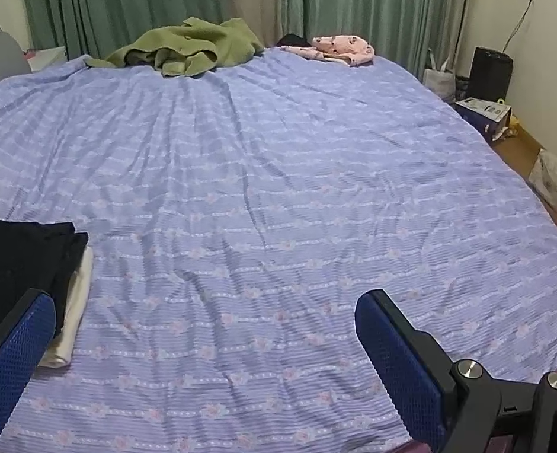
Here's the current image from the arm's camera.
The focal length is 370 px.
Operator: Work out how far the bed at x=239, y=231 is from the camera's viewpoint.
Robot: 69.8 cm.
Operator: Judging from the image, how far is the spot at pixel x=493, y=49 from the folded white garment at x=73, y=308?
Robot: 319.0 cm.
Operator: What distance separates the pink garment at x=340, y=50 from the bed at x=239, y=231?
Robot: 122.7 cm.
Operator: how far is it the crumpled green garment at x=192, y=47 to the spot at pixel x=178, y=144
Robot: 66.7 cm.
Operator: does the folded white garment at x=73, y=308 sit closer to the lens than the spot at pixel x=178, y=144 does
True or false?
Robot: True.
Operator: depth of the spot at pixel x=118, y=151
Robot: 85.1 cm.
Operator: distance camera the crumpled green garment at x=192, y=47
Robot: 130.4 cm.
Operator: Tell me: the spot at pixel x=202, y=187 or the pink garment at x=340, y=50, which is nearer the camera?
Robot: The spot at pixel x=202, y=187.
